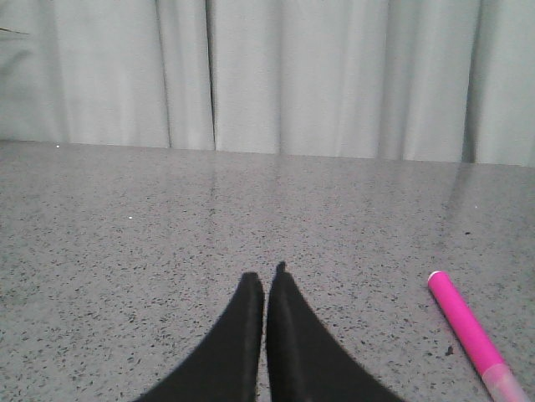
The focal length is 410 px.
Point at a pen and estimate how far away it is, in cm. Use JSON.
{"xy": [504, 389], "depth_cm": 21.1}
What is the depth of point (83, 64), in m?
0.65
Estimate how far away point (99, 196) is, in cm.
46.0
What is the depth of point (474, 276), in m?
0.33
